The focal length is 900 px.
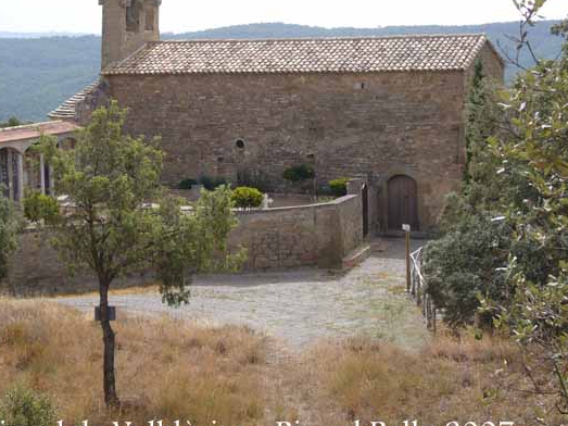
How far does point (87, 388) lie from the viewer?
12121mm

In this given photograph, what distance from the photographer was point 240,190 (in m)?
23.9

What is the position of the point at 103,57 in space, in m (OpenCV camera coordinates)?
(-5.71, -4.94, 28.36)

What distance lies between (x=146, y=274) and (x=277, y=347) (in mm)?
7461

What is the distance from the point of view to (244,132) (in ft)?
89.8

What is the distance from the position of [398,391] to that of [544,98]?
5.57 m

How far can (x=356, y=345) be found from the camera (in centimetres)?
1404

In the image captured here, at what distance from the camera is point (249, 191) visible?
23945 mm

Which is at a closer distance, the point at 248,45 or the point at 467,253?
the point at 467,253

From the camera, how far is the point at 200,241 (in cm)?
1207

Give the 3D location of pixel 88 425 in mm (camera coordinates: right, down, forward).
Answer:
(-2374, 2578, 10973)

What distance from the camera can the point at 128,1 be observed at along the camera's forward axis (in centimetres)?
2881

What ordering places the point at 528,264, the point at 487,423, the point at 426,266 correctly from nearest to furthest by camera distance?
the point at 487,423, the point at 528,264, the point at 426,266

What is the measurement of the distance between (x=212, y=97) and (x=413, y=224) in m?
7.12

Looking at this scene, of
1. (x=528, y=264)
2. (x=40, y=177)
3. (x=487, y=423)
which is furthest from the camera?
(x=40, y=177)

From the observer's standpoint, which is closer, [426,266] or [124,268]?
[124,268]

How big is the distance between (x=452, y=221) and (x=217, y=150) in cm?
937

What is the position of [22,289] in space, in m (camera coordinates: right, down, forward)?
(-5.94, 1.74, 20.38)

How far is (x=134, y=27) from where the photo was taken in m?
29.6

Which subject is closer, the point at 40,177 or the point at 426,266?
the point at 426,266

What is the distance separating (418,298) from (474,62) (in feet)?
34.3

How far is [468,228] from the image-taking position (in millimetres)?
15050

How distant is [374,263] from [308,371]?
413 inches
